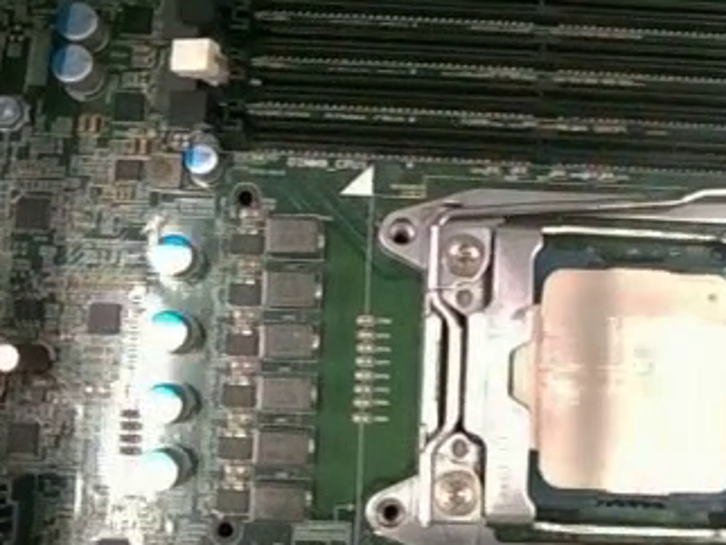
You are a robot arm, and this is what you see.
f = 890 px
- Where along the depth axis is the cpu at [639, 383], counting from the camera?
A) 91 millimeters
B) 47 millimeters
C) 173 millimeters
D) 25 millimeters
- C
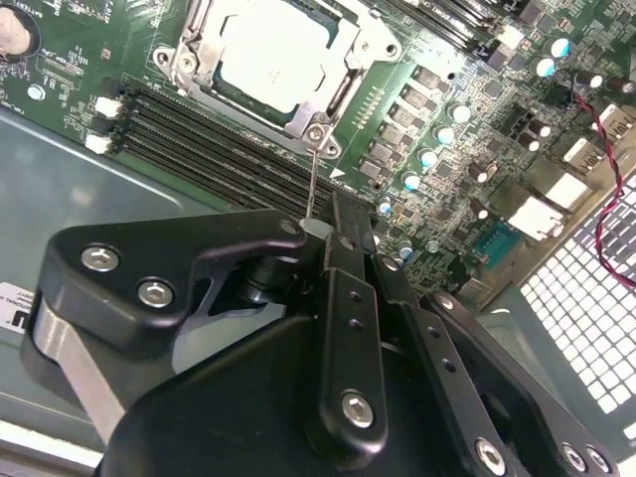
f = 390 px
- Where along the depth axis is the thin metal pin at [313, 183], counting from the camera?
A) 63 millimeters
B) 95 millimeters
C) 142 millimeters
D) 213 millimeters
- D
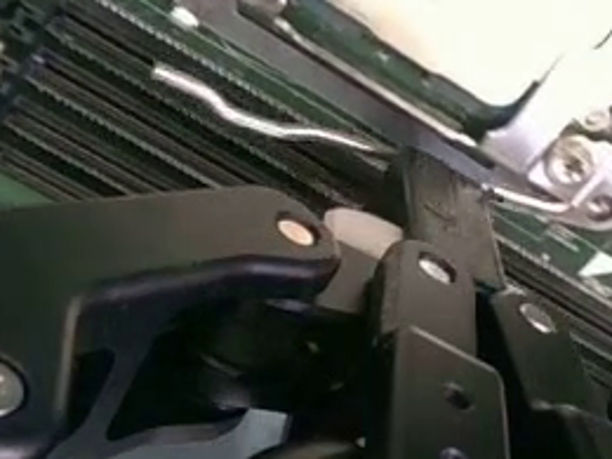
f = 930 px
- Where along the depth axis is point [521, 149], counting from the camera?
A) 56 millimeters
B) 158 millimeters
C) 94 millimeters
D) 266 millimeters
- B
